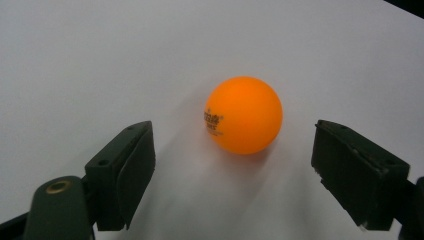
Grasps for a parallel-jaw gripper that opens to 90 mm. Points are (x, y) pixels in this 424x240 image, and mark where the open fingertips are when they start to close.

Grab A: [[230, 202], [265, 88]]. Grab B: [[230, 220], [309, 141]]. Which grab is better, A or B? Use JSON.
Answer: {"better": "A", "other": "misses"}

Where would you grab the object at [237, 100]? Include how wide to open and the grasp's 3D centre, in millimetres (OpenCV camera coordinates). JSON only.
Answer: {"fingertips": [[188, 104], [285, 156]], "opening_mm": 60, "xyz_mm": [13, 6, 120]}

